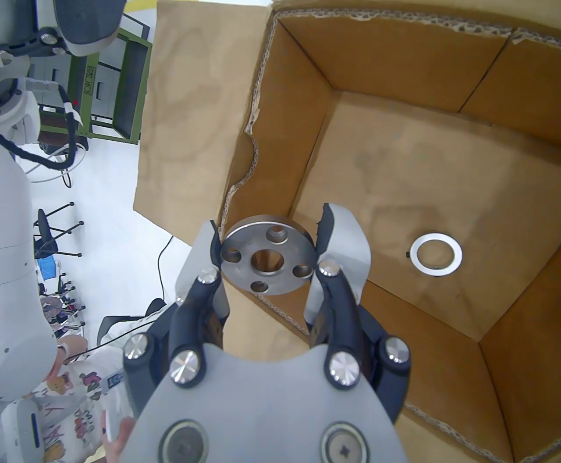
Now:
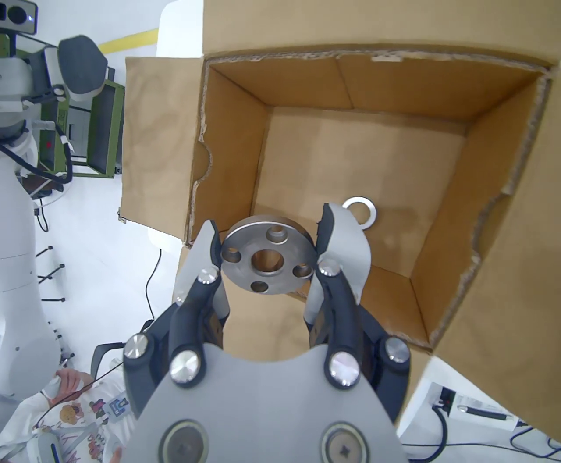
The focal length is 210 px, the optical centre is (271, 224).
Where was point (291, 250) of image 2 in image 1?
moved
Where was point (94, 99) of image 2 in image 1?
[124, 58]
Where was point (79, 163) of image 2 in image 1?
[104, 124]
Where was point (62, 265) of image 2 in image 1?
[81, 222]
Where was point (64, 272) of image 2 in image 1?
[82, 229]
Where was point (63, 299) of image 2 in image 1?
[79, 254]
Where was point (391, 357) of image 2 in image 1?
on the gripper
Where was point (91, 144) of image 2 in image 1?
[118, 105]
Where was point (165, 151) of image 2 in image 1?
[196, 138]
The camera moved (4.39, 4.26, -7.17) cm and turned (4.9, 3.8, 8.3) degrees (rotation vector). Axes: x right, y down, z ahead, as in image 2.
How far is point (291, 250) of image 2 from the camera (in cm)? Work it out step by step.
Match in image 1: it moved, so can't triangulate
Estimated depth ≈ 10.7 cm
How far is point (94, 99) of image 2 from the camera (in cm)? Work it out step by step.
Match in image 1: (124, 58)
Lens distortion: too large to triangulate
Estimated depth ≈ 137.0 cm
